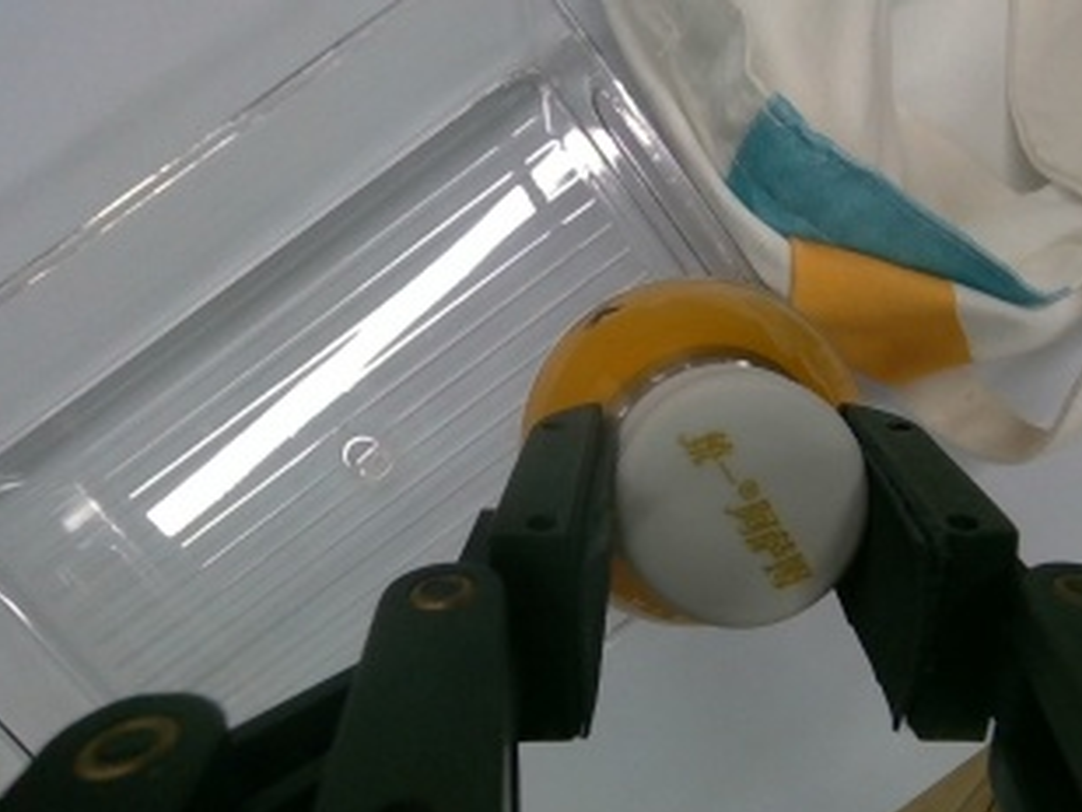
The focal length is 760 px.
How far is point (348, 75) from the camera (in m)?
0.248
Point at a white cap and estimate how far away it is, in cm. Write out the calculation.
Pixel: (737, 449)
Edges: (740, 365), (740, 624)
Apparent size = 624 - 365 = 259 px
Physical size ~ 3.2 cm
Depth = focal length * physical size / apparent size = 760 * 3.2 / 259 = 9.4 cm
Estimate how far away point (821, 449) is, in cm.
9.1
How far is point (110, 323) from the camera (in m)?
0.249
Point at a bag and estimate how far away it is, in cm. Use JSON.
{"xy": [985, 166], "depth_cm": 25.8}
